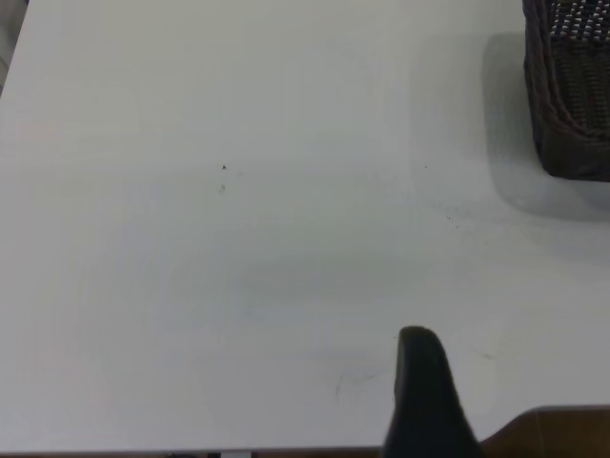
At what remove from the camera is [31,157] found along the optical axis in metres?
0.511

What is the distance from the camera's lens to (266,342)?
1.418 ft

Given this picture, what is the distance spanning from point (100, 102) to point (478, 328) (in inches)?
15.05

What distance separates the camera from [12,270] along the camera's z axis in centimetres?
46.3

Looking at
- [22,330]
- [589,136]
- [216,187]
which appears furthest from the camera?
[216,187]

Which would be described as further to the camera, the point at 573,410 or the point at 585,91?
the point at 585,91

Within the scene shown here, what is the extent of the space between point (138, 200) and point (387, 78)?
0.251 metres

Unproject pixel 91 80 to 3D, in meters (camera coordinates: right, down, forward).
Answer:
(-0.204, -0.145, 0.547)

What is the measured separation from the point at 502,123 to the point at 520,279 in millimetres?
150

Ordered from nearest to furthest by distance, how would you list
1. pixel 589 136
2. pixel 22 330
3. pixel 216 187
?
pixel 589 136, pixel 22 330, pixel 216 187

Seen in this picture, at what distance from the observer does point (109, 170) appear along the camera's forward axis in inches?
19.80

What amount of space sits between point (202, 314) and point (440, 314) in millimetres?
180

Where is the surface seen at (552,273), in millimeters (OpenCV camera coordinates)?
(186, 29, 454)

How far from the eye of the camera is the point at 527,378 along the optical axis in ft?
1.371

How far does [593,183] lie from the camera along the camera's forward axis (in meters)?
0.490

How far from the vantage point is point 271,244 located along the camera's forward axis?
468 mm

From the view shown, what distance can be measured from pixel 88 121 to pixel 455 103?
330 mm

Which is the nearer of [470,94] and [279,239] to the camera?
[279,239]

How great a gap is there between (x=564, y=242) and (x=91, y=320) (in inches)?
14.60

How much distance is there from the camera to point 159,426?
0.407 m

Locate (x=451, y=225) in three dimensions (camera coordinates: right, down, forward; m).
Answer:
(0.113, -0.008, 0.474)

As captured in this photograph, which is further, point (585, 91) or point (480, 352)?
point (585, 91)

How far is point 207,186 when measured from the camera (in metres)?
0.494
